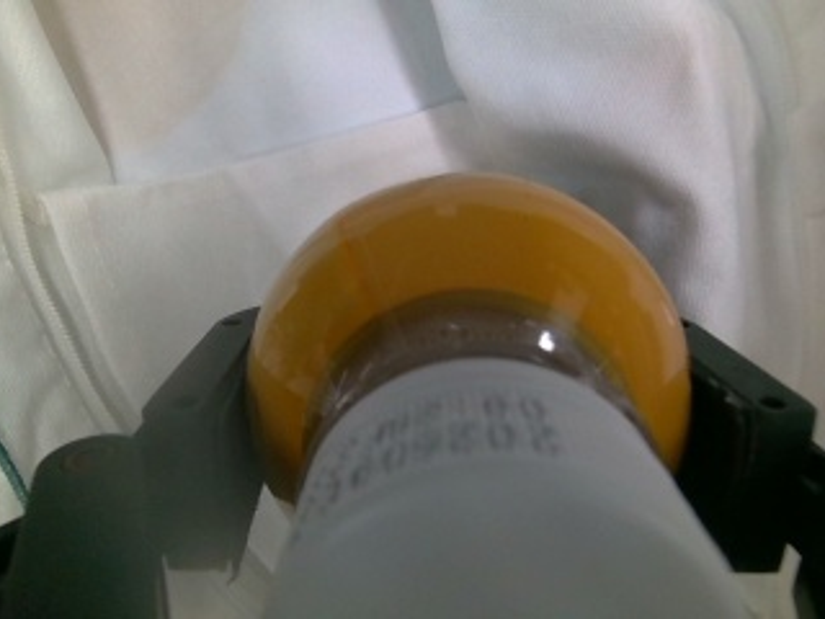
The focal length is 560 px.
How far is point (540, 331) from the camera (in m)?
0.073
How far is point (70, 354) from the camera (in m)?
0.149
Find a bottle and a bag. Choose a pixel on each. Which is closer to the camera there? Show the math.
Bottle: pixel (449, 442), depth ≈ 5.5 cm
Bag: pixel (117, 148), depth ≈ 19.0 cm
Depths: 5.5 < 19.0
Answer: bottle
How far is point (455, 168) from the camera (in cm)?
18.7
